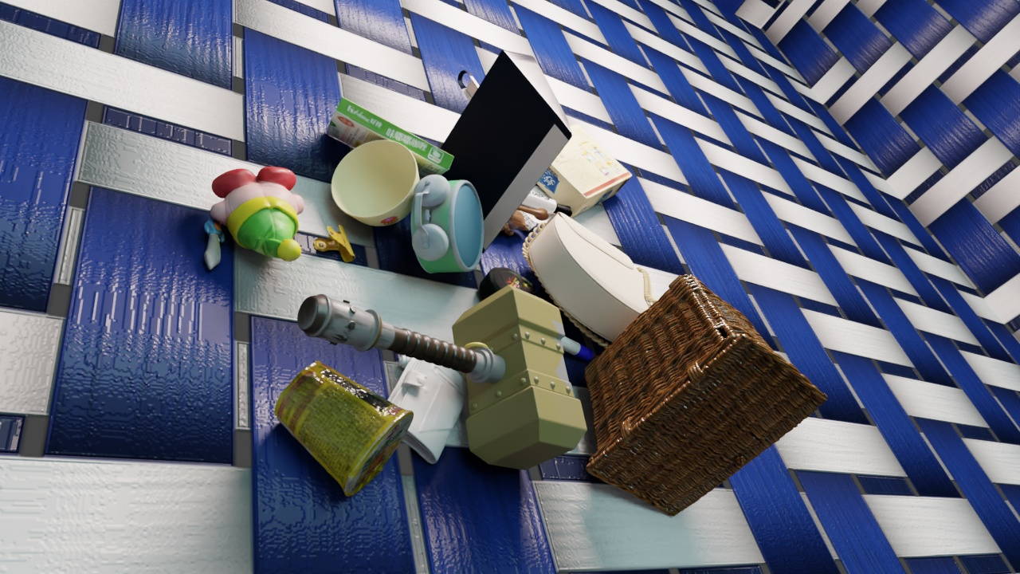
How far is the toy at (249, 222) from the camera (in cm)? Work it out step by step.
Edge pixels: (267, 166), (267, 257)
Actual size ≈ 10.3 cm
Apparent size = 257 - 166 = 91 px
Focal length ≈ 730 px
Distance from the camera = focal length × actual size / apparent size = 730 × 10.3 / 91 = 82.6 cm
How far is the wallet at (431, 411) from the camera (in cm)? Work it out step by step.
Edge pixels: (455, 371), (425, 461)
Actual size ≈ 10.5 cm
Apparent size = √((455 - 425)² + (461 - 371)²) = 95 px
Distance from the camera = focal length × actual size / apparent size = 730 × 10.5 / 95 = 80.7 cm
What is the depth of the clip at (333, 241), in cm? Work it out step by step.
Edge pixels: (313, 245), (351, 245)
Actual size ≈ 4.8 cm
Apparent size = 351 - 313 = 38 px
Distance from the camera = focal length × actual size / apparent size = 730 × 4.8 / 38 = 92.2 cm
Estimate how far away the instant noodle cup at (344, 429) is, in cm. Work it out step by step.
Edge pixels: (285, 388), (388, 460)
Actual size ≈ 12.2 cm
Apparent size = √((388 - 285)² + (460 - 388)²) = 126 px
Distance from the camera = focal length × actual size / apparent size = 730 × 12.2 / 126 = 70.7 cm
